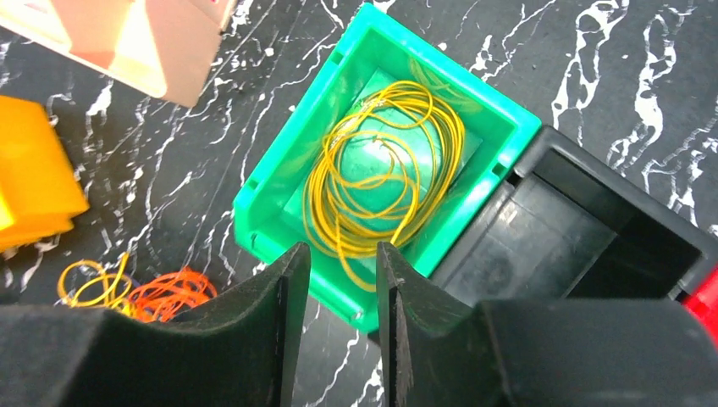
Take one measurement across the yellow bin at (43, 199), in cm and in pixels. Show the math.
Physical span: about 10.7 cm
Edges: (44, 111), (44, 236)
Span in the image = 236 - 111 = 125 px
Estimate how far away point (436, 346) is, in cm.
4.7
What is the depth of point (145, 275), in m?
0.322
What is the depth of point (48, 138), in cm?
30.8
